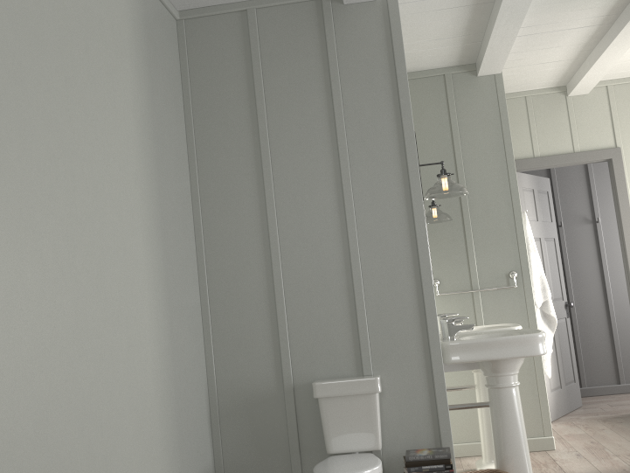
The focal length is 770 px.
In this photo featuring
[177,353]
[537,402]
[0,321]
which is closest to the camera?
[0,321]

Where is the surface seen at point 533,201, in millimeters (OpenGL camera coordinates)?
(1929, 311, -6852)

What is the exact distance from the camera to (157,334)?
3.23 metres

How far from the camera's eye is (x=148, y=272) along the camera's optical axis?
3200 mm

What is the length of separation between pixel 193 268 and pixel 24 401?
1.86 meters

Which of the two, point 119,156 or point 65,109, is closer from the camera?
point 65,109

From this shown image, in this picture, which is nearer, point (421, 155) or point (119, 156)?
point (119, 156)

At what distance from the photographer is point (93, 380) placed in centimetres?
253

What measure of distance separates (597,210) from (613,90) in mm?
1571

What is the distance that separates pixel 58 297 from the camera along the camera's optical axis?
2.33 meters

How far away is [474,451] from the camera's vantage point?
5450mm

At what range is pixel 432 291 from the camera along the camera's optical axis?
12.5 feet

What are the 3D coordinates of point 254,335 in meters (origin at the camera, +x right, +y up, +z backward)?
(-0.31, -0.50, -3.92)

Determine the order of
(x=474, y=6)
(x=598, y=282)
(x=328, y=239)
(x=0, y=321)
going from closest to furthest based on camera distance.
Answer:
(x=0, y=321), (x=328, y=239), (x=474, y=6), (x=598, y=282)

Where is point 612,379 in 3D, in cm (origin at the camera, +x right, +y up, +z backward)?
(290, -139, -762)

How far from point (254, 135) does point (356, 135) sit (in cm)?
53

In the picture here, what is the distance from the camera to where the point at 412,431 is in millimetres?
3797

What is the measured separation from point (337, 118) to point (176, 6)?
1042mm

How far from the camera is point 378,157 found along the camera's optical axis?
392cm

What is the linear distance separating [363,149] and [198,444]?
5.41 ft

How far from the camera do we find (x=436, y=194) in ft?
12.7

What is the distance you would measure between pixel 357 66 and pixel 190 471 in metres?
2.13

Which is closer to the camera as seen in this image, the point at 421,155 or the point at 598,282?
the point at 421,155
